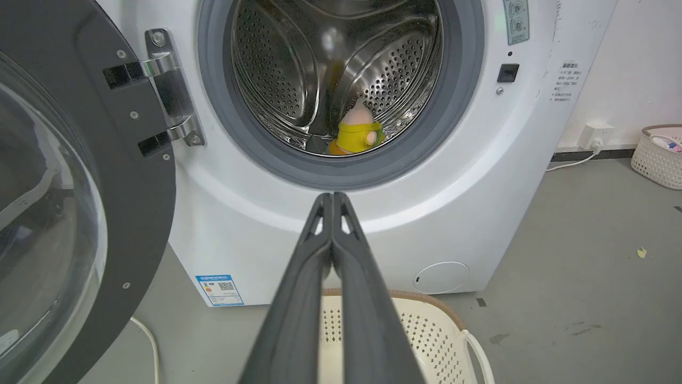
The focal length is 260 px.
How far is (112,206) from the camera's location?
260 mm

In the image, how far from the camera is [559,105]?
323 mm

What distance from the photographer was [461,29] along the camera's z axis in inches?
11.35

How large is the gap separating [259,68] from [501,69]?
22.11 inches

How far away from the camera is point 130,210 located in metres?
0.28

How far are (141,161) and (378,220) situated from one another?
33.9 cm

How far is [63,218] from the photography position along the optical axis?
240 mm

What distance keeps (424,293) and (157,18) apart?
636 mm

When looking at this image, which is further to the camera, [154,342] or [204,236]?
[154,342]

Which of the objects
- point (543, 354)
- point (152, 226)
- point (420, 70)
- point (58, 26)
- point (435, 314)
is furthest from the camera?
point (420, 70)

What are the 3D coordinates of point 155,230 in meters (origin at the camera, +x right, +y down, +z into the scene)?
(-0.221, 0.054, 0.312)

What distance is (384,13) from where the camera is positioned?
602 mm

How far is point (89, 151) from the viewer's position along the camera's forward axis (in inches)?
9.21

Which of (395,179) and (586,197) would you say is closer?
(395,179)

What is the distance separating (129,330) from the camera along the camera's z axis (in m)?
0.56

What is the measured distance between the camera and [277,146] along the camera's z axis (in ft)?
1.38

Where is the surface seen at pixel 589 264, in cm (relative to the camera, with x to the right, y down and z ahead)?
(64.9, 20.2, 63.8)

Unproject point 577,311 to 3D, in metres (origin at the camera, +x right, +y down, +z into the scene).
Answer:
(0.529, 0.277, 0.545)

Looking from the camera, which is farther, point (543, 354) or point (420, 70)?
point (420, 70)

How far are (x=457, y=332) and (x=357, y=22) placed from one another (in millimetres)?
665

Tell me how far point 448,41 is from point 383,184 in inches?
8.33

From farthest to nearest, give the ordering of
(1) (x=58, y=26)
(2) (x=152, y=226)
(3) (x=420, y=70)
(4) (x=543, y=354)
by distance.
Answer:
(3) (x=420, y=70), (4) (x=543, y=354), (2) (x=152, y=226), (1) (x=58, y=26)

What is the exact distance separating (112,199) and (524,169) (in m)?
0.52
